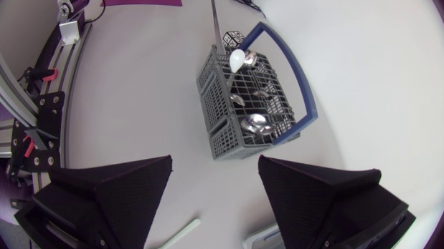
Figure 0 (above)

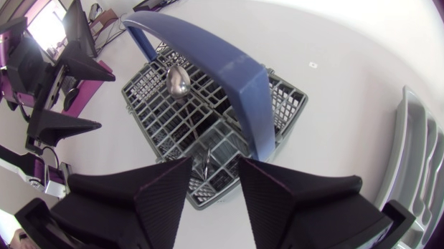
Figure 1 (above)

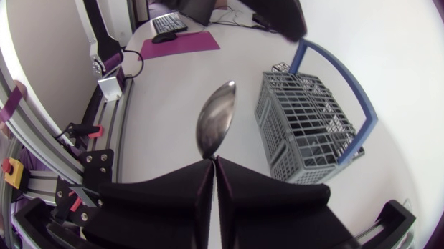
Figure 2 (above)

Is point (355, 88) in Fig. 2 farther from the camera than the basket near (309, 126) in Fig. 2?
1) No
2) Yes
1
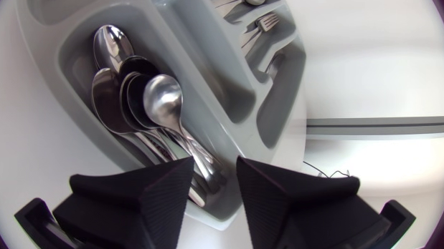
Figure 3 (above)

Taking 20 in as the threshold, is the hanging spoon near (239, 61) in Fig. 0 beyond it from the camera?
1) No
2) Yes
1
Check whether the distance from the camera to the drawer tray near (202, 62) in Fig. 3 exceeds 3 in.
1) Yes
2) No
1
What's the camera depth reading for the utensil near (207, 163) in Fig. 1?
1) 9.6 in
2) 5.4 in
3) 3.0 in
2
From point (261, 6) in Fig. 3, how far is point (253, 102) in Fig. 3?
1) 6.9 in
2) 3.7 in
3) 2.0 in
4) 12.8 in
1
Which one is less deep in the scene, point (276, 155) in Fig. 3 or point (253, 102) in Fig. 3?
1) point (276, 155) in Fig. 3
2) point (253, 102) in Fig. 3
2
